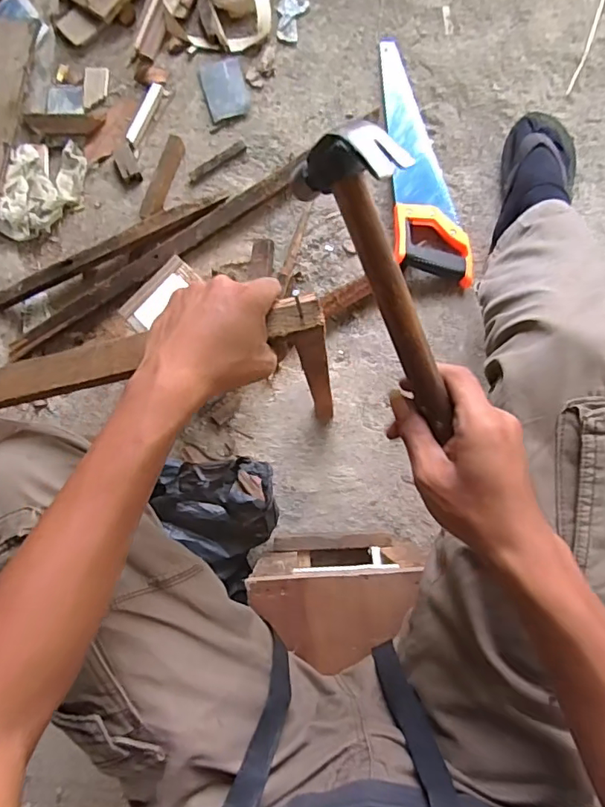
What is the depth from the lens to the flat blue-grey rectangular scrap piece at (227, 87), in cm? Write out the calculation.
Edges: (214, 61), (233, 121)
True span parallel to the image plane ~ 10.8 cm
Span in pixels = sqrt((233 - 214)**2 + (121 - 61)**2) = 63 px
Focal length ~ 500 px
Depth = focal length * true span / span in pixels = 500 * 10.8 / 63 = 85.7 cm
